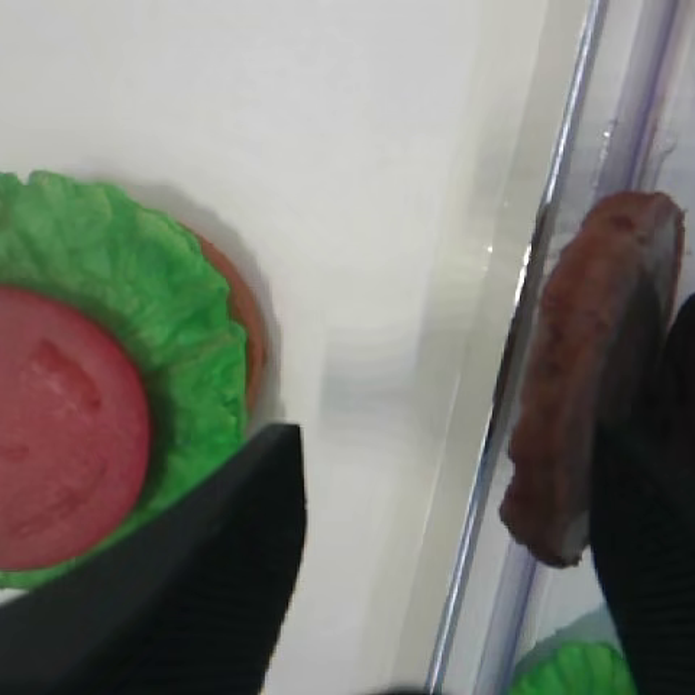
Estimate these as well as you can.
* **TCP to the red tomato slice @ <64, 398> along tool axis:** 0.064 metres.
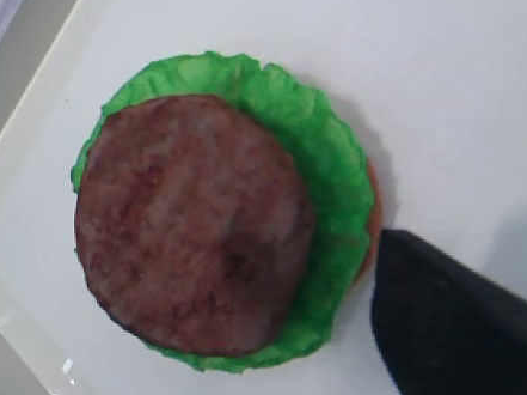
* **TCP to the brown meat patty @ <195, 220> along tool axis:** 0.064 metres.
